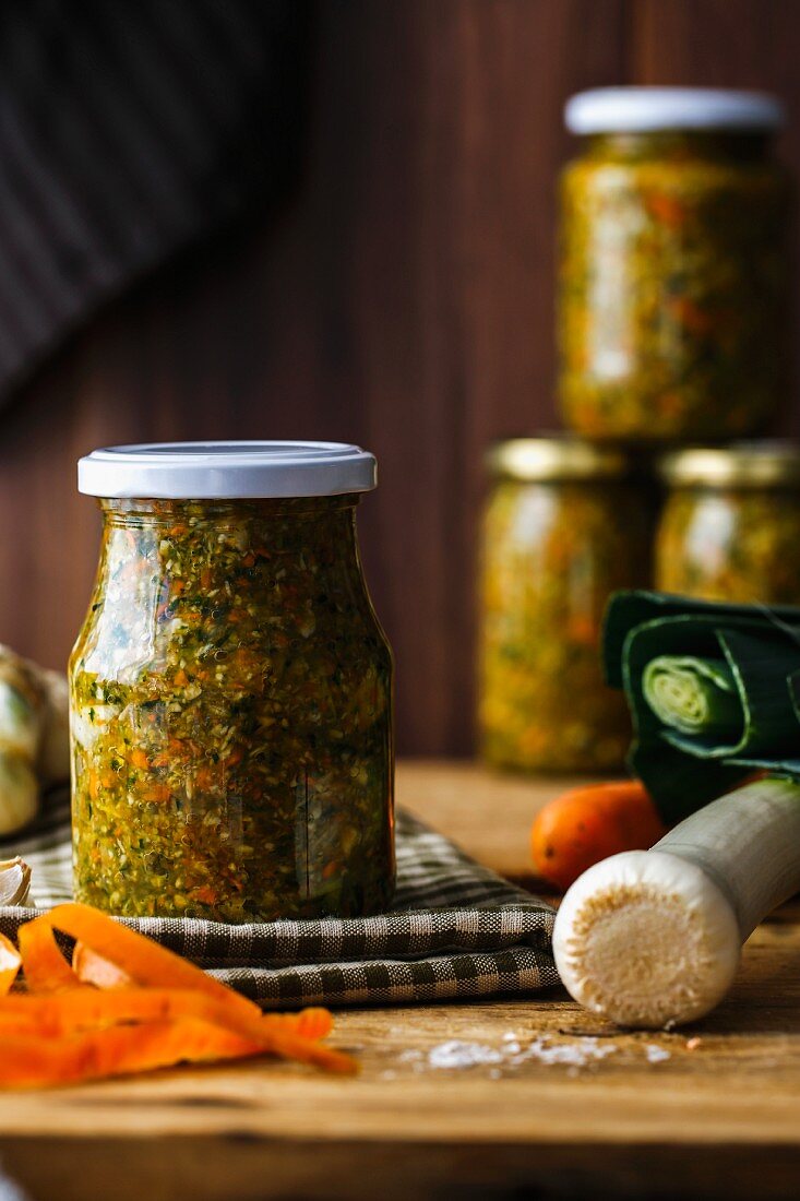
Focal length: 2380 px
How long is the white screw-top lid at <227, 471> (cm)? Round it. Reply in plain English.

It's about 7 centimeters long.

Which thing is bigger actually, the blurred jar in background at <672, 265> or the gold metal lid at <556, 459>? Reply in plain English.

The blurred jar in background, by longest dimension.

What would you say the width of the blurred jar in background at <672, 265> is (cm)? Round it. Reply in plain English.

About 7 centimeters.

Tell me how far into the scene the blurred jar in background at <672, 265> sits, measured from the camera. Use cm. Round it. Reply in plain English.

It's about 76 centimeters away.

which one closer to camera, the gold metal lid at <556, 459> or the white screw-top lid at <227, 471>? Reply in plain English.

the white screw-top lid

